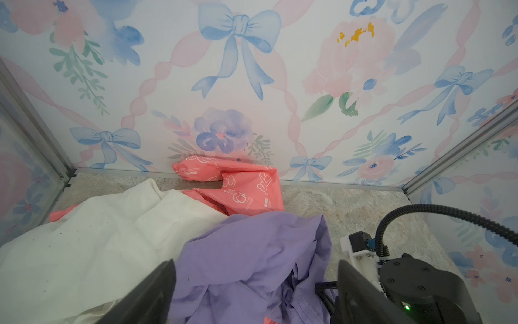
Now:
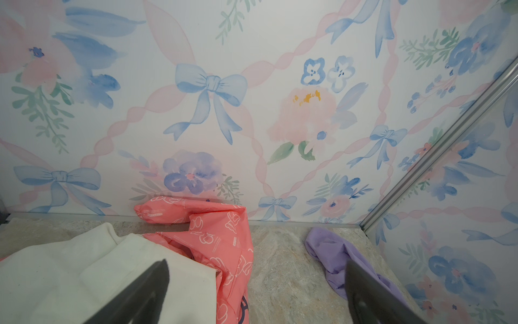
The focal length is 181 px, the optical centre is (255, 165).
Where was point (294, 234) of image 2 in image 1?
[327, 195]
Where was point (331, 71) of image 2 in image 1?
out of view
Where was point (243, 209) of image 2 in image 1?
[274, 170]
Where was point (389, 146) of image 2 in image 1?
[461, 95]
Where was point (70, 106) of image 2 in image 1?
[101, 65]
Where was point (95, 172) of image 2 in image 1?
[135, 132]
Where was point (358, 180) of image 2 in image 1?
[408, 138]
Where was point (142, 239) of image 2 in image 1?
[182, 195]
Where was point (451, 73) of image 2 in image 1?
out of view
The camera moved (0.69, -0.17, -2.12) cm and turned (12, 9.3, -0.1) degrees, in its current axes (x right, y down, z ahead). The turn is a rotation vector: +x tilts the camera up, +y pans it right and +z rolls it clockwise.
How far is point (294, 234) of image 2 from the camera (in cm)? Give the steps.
Same point in image 1: (327, 195)
Lens distortion: small
With the camera's turn undone = (327, 195) rotated by (-12, -9.3, 0.1) degrees = (298, 234)
Shift in x = 298 - 294 = 4 px, too small to triangulate
Depth: about 64.4 cm
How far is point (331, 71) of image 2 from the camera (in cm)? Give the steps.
Same point in image 1: out of view, so can't triangulate
Depth: about 42.0 cm
